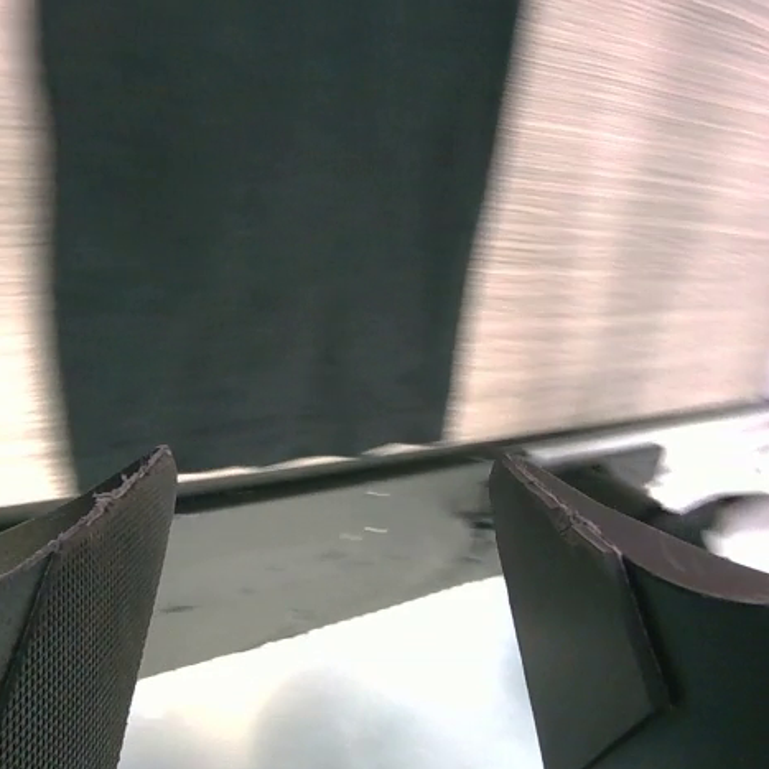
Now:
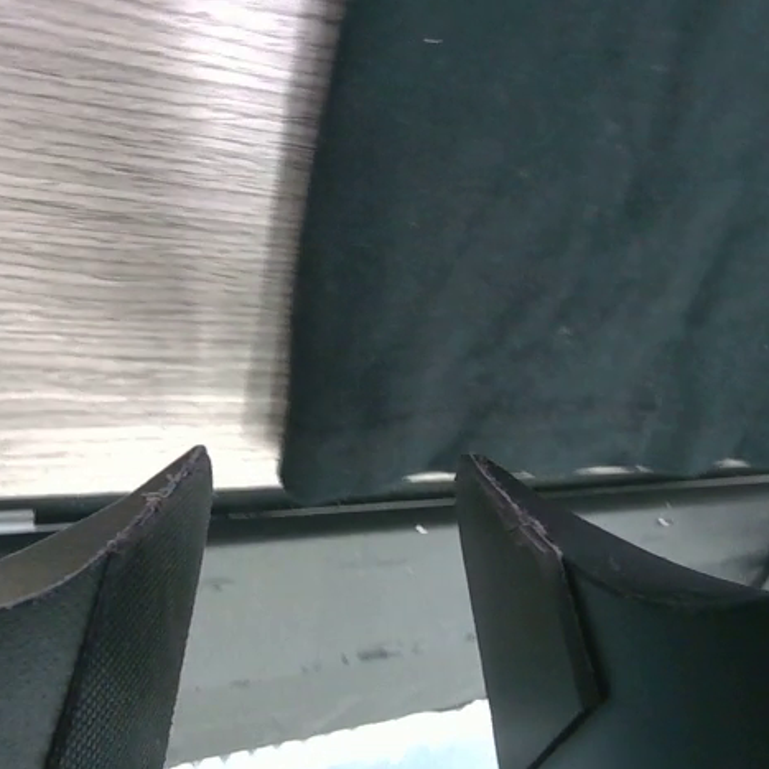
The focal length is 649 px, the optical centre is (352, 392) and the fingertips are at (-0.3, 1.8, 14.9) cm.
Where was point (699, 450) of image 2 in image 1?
[363, 439]
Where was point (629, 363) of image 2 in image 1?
[290, 391]
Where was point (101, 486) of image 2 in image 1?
out of view
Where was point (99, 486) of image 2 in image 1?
out of view
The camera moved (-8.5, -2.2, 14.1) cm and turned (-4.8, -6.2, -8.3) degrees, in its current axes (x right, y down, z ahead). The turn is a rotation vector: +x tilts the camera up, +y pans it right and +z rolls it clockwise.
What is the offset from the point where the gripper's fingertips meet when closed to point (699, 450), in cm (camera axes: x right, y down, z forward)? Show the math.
Same point in image 1: (363, 439)
Lens distortion: small
Corrected for the turn = (363, 439) rotated by (4.8, 6.2, 8.3) degrees = (430, 391)
Disparity in x = 430 - 699 = -269 px
Pixels from centre = 430 - 352 = 78 px
Depth = (focal length * move right - pixels from centre * move ahead) / disparity = (649 * (-8.5) - 78 * 14.1) / (-269) = (-5516.5 - 1099.8) / (-269) = -6616.3 / (-269) = 24.6 cm
Right of the camera = (x - centre x) * depth / focal length = (699 - 352) * 24.6 / 649 = 13.2 cm
Down from the camera = (y - centre y) * depth / focal length = (450 - 392) * 24.6 / 649 = 2.2 cm
From the fingertips = (right, down, depth) - fingertips = (13.2, 2.2, 24.6) - (-0.3, 1.8, 14.9) = (13.5, 0.4, 9.7) cm
Between the fingers? no
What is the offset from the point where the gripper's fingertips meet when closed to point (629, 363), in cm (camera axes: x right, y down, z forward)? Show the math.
Same point in image 1: (290, 391)
Lens distortion: small
Corrected for the turn = (290, 391) rotated by (4.8, 6.2, 8.3) degrees = (365, 333)
Disparity in x = 365 - 629 = -264 px
Pixels from centre = 365 - 352 = 13 px
Depth = (focal length * move right - pixels from centre * move ahead) / disparity = (649 * (-8.5) - 13 * 14.1) / (-264) = (-5516.5 - 183.3) / (-264) = -5699.8 / (-264) = 21.6 cm
Right of the camera = (x - centre x) * depth / focal length = (629 - 352) * 21.6 / 649 = 9.2 cm
Down from the camera = (y - centre y) * depth / focal length = (363 - 392) * 21.6 / 649 = -1.0 cm
From the fingertips = (right, down, depth) - fingertips = (9.2, -1.0, 21.6) - (-0.3, 1.8, 14.9) = (9.5, -2.8, 6.7) cm
Between the fingers? no
